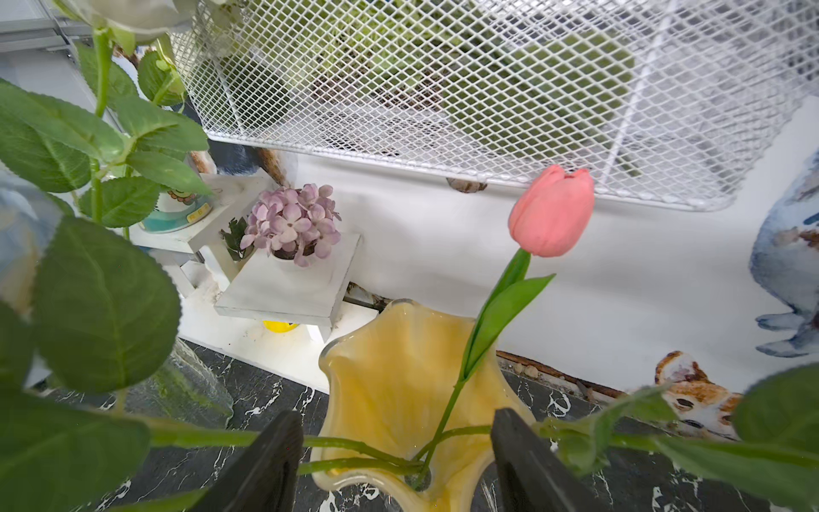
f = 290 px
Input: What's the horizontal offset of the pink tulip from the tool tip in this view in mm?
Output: Close to 67mm to the right.
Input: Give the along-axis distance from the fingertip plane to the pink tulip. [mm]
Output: Looks like 67mm.
